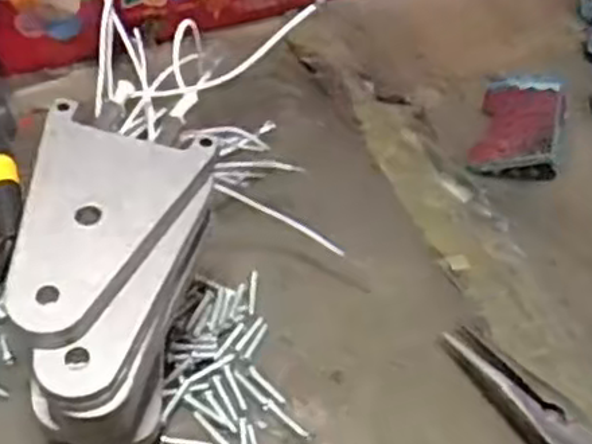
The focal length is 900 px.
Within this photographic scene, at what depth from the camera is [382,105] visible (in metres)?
0.520

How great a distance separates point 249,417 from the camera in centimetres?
39.2

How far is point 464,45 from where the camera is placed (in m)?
0.576

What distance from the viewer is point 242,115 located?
1.615ft

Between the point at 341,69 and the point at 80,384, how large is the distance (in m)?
0.293

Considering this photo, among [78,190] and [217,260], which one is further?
[217,260]

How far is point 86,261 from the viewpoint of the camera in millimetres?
315

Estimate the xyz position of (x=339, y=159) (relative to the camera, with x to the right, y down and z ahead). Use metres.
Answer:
(0.023, -0.034, 0.488)

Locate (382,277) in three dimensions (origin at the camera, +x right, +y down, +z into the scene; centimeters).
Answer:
(4.2, 2.7, 44.4)

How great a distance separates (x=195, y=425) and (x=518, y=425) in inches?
5.49

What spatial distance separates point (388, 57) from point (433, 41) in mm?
40

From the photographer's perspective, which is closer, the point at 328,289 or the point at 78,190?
the point at 78,190

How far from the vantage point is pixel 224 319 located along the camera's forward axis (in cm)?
41.5

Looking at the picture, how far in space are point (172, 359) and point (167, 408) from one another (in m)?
0.022

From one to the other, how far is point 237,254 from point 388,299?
0.251 feet

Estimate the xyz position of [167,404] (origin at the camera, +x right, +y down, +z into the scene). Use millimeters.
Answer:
(-56, 79, 389)

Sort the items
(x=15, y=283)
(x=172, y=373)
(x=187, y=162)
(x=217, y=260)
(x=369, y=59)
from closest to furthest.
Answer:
(x=15, y=283) < (x=187, y=162) < (x=172, y=373) < (x=217, y=260) < (x=369, y=59)

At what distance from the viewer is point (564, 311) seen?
446 millimetres

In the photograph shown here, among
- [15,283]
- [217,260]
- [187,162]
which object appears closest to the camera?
[15,283]

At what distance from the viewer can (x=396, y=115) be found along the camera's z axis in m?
0.516

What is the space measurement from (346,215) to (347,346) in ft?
0.256

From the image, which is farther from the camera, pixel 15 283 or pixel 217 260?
pixel 217 260

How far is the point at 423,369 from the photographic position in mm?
413
